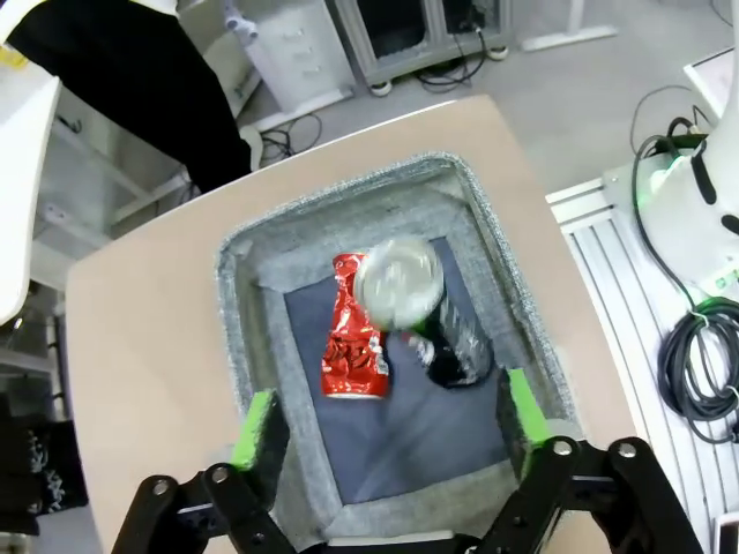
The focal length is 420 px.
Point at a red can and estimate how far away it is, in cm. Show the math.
Location: (352, 335)
Edges: (354, 253), (354, 397)
Span in the image = 397 - 253 = 144 px
True span ≈ 11.5 cm
Distance = focal length × true span / span in the image = 420 × 11.5 / 144 = 33.5 cm
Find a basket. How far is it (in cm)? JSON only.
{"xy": [485, 221], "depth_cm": 30.7}
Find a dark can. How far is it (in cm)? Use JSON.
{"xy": [422, 305], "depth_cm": 21.6}
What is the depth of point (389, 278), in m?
0.222
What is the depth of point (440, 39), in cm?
130.0
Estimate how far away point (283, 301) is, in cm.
38.6
